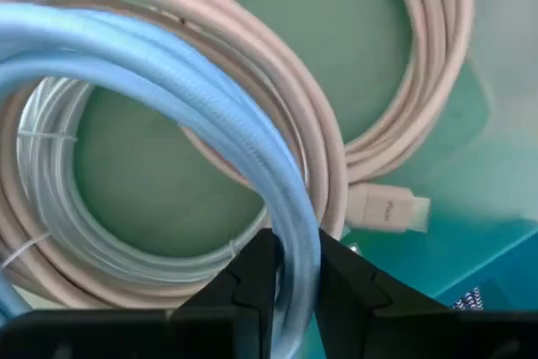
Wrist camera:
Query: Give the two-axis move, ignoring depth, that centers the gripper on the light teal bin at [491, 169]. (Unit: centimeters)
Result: Right 11.4 centimeters; up 0.4 centimeters
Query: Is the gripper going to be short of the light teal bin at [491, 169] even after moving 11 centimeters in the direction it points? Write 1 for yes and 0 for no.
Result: 0
